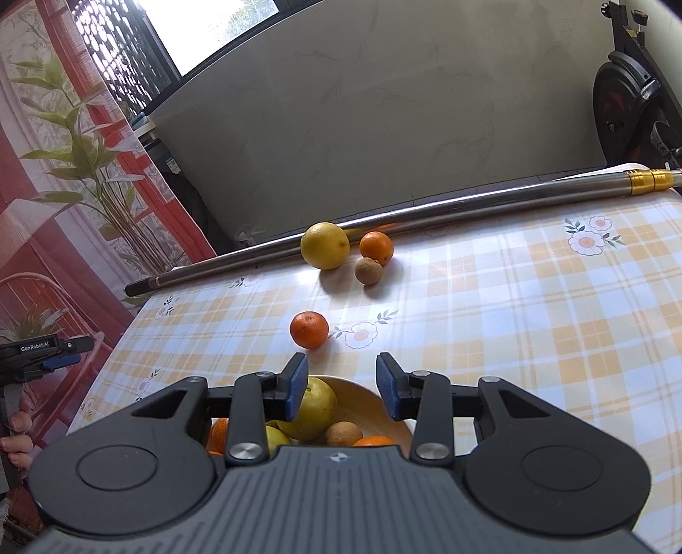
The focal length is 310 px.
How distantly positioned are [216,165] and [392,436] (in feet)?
5.38

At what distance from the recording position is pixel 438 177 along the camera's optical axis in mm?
1301

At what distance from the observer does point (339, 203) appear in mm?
1516

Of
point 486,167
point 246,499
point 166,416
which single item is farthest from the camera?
point 486,167

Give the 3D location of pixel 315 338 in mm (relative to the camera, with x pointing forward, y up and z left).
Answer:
(286, -52, 21)

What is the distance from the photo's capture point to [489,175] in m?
1.23

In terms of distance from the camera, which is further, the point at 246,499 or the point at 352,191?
the point at 352,191

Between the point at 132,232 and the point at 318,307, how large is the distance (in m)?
0.81

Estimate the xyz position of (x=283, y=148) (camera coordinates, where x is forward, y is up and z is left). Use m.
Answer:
(1.372, 0.617, 0.256)

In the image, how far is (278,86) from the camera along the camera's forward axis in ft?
3.81

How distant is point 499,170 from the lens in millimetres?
1194

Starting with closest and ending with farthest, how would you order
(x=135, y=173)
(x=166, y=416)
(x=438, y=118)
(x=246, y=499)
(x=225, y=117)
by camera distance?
(x=246, y=499) < (x=166, y=416) < (x=135, y=173) < (x=438, y=118) < (x=225, y=117)

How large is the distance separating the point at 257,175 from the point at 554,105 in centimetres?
141.4

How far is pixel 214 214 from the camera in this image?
1.71 metres

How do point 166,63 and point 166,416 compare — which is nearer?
point 166,416

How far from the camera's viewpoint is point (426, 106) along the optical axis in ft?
3.60

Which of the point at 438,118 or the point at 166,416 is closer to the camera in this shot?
the point at 166,416

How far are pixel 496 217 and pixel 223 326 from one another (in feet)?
1.17

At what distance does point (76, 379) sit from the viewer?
0.64 metres

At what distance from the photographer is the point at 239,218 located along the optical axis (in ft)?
5.61

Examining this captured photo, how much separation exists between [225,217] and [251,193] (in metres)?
0.25

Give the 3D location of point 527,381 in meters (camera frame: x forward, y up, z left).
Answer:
(0.182, -0.069, -0.130)

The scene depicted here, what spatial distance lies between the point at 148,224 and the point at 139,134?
82.5cm
